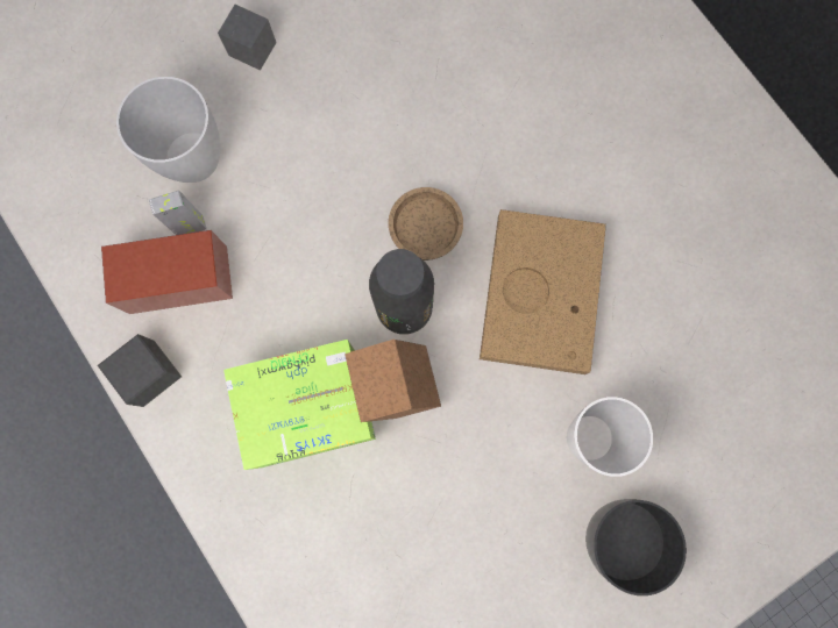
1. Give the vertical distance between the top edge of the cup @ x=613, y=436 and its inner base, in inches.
2.7 inches.
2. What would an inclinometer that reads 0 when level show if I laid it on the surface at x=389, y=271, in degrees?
0 deg.
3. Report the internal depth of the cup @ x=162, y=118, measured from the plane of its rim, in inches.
2.7 inches.
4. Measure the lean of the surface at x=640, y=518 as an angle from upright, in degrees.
90 deg.
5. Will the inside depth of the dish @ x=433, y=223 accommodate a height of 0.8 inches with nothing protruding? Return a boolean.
False
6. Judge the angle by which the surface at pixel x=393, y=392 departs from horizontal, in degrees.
18 deg.
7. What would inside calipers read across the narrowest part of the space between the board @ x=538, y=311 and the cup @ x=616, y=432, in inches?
1.1 inches.
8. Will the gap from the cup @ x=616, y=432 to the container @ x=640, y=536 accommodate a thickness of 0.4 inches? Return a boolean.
True
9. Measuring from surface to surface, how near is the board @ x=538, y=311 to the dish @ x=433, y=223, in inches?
1.0 inches.
